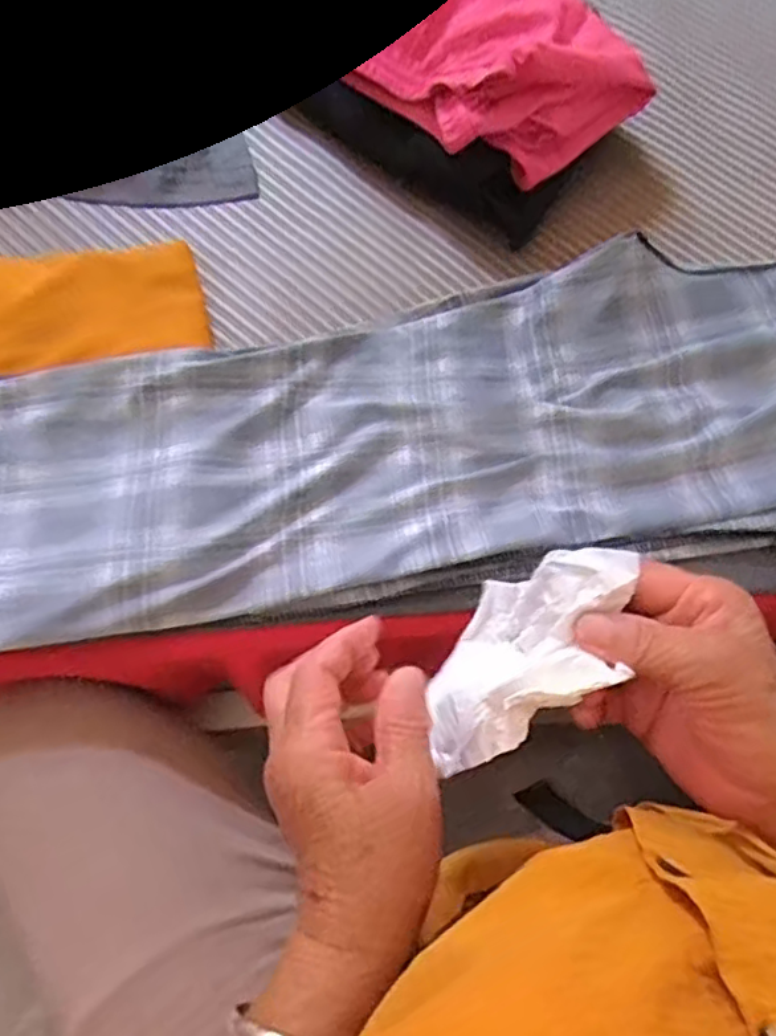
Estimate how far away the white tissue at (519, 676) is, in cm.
35.8
